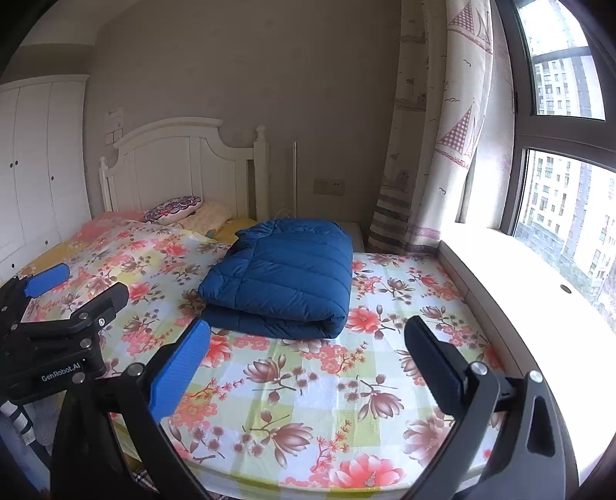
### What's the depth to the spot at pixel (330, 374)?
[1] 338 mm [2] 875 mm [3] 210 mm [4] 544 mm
[1]

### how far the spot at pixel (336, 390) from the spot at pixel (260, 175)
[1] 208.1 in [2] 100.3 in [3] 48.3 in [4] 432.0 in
[3]

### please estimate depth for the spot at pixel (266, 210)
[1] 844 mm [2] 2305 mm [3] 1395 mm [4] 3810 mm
[3]

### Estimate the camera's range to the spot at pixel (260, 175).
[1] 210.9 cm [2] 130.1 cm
[2]

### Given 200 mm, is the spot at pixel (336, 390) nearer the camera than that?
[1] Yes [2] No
[2]

